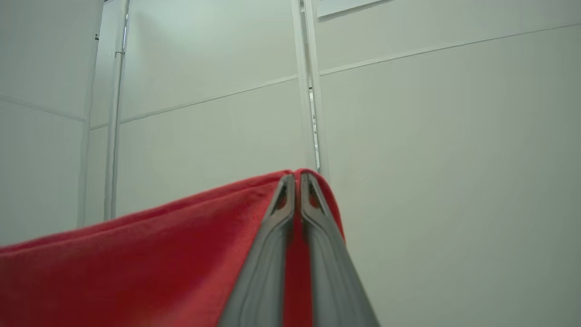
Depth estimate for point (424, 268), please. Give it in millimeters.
406 mm
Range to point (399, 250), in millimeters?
425 mm
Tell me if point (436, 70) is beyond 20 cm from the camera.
yes
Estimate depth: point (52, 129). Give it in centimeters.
62.2 cm
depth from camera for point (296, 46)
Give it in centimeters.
59.5 cm
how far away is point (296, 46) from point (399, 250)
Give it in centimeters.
54.6 cm
